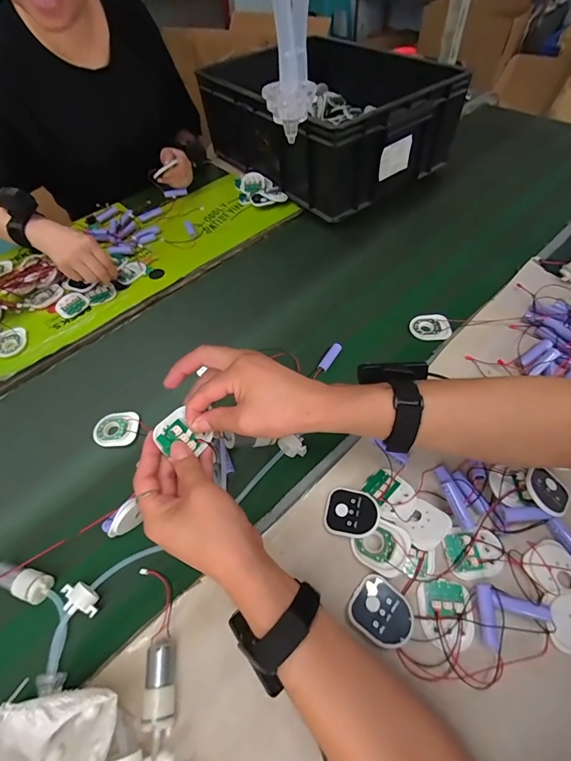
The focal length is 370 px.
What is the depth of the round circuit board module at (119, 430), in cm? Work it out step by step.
Opposite edges: (93, 429), (139, 429)
Actual span ≈ 6.1 cm
Span in pixels = 139 - 93 = 46 px
Depth = focal length · actual span / span in pixels = 370 · 6.1 / 46 = 49.1 cm
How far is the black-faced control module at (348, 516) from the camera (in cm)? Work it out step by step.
Opposite edges: (324, 514), (379, 514)
Actual span ≈ 6.0 cm
Span in pixels = 379 - 324 = 55 px
Depth = focal length · actual span / span in pixels = 370 · 6.0 / 55 = 40.4 cm
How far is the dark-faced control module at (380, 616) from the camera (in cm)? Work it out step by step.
Opposite edges: (354, 590), (410, 637)
Actual span ≈ 7.0 cm
Span in pixels = √((410 - 354)² + (637 - 590)²) = 73 px
Depth = focal length · actual span / span in pixels = 370 · 7.0 / 73 = 35.5 cm
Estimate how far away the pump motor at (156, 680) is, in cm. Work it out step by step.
Opposite edges: (165, 636), (157, 730)
Actual span ≈ 8.2 cm
Span in pixels = √((165 - 157)² + (730 - 636)²) = 94 px
Depth = focal length · actual span / span in pixels = 370 · 8.2 / 94 = 32.3 cm
